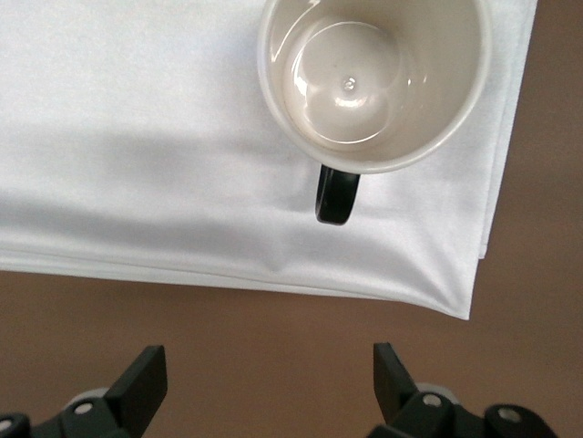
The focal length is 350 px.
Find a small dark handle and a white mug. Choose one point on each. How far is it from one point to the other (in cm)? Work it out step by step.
Small dark handle: pixel (337, 186), depth ≈ 17.5 cm
White mug: pixel (369, 82), depth ≈ 22.2 cm
Gap across the image ≈ 7.5 cm
Depth gap = 22.2 - 17.5 = 4.7 cm
Total distance = √(gap across the image² + depth gap²) = √(7.5² + 4.7²) = 8.9 cm
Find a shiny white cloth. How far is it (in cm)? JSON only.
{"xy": [150, 169], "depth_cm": 23.6}
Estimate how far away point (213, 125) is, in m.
0.231
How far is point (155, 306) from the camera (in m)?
0.262
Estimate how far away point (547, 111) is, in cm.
22.6
